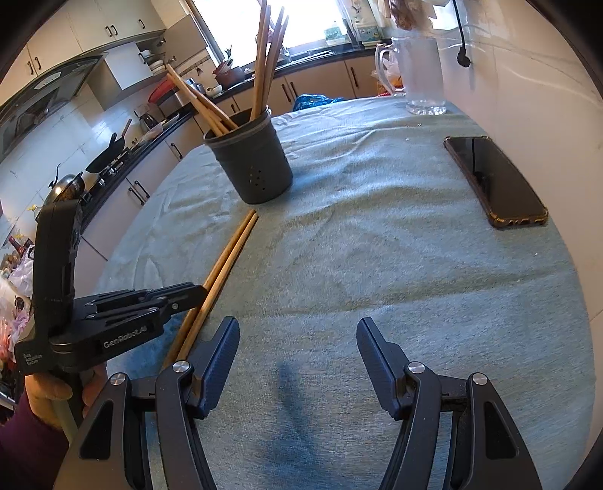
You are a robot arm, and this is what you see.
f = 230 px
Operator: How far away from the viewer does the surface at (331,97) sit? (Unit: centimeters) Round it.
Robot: 112 centimeters
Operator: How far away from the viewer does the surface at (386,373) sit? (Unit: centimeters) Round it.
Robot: 8 centimeters
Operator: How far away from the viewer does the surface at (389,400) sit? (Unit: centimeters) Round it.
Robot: 7 centimeters
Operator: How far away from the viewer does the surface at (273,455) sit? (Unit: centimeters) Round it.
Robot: 11 centimeters
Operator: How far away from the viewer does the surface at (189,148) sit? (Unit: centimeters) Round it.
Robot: 132 centimeters
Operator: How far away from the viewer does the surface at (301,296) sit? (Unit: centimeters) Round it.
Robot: 18 centimeters
